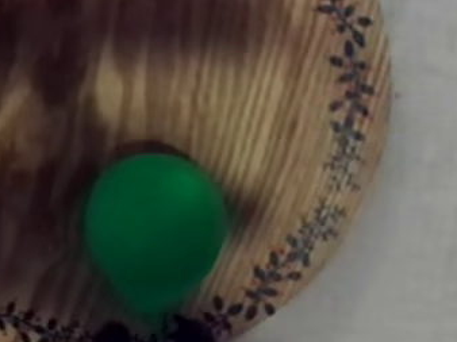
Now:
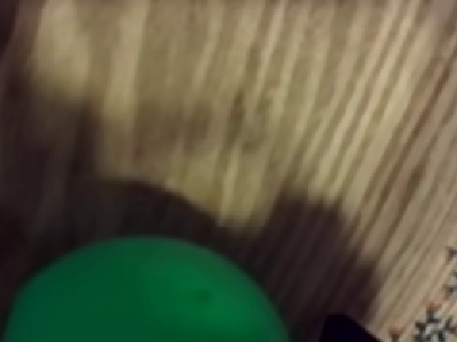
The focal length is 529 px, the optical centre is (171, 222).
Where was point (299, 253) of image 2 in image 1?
[237, 172]
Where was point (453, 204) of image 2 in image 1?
[319, 137]
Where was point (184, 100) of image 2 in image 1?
[168, 99]
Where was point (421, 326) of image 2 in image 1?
[318, 211]
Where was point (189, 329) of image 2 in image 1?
[171, 182]
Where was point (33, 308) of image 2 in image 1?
[103, 186]
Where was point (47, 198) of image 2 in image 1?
[107, 152]
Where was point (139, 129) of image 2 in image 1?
[149, 115]
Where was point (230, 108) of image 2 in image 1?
[190, 100]
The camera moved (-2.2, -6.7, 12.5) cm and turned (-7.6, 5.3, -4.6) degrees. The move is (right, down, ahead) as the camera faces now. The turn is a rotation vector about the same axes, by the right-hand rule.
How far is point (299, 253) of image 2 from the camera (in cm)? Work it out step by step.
Same point in image 1: (237, 172)
Lens distortion: small
Without the rotation = (237, 172) rotated by (7.6, -5.3, 4.6) degrees = (195, 104)
Parallax in y = 104 - 253 = -149 px
Pixels from centre = 104 - 222 = -118 px
Depth = (focal length * move down - pixels from centre * move ahead) / parallax = (529 * (-6.7) - (-118) * 12.5) / (-149) = (-3544.3 - (-1475)) / (-149) = -2069.3 / (-149) = 13.9 cm
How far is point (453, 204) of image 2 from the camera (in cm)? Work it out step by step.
Same point in image 1: (319, 137)
Lens distortion: too large to triangulate
Depth by eye ~ 12.9 cm
